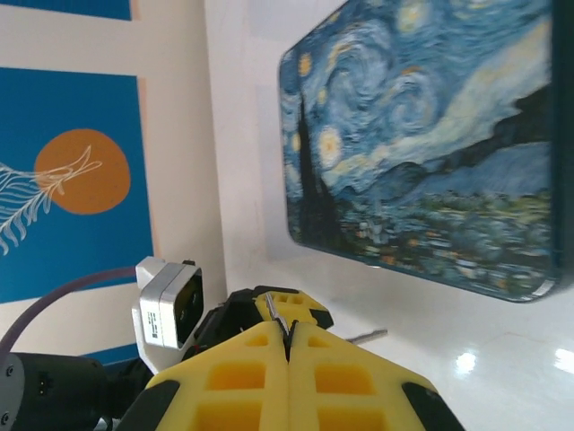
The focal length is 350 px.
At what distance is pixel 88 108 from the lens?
67.1cm

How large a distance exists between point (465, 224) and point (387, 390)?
0.264ft

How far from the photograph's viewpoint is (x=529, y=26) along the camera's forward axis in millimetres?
98

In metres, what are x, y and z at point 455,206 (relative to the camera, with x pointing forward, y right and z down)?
(0.125, 0.061, -0.003)

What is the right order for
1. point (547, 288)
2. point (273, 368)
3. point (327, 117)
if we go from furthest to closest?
point (327, 117) → point (547, 288) → point (273, 368)

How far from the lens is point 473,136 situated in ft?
0.38

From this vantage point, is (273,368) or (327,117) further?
(327,117)

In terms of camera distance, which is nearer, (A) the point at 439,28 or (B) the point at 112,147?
(A) the point at 439,28

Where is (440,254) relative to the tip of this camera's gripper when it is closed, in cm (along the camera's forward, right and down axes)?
(3.8, 5.7, -1.9)

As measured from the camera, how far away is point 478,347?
0.675 ft

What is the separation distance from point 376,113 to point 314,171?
0.203 ft

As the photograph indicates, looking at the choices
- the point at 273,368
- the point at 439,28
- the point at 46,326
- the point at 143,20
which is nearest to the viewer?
the point at 273,368

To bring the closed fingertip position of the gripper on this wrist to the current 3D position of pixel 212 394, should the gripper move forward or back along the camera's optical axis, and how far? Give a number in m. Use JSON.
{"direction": "back", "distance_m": 0.034}

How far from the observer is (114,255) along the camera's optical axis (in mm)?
695

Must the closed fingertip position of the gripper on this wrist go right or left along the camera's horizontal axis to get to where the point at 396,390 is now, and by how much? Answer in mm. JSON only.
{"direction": "right", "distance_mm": 18}

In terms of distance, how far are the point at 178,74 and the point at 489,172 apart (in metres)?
0.75

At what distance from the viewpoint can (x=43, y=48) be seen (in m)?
0.64

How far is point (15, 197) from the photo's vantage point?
2.051 ft

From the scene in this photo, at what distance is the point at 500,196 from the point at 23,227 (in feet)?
2.47

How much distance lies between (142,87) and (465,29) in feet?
2.36

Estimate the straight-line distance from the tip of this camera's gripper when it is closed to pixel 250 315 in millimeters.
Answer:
210

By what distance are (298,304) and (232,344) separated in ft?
0.69

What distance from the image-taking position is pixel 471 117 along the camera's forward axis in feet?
0.38

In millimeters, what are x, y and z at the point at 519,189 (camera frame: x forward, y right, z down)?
(104, 70, -8)

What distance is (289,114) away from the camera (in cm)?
23.4

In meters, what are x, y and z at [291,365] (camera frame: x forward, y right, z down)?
(0.069, 0.001, 0.030)

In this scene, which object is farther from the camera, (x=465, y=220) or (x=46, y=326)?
(x=46, y=326)
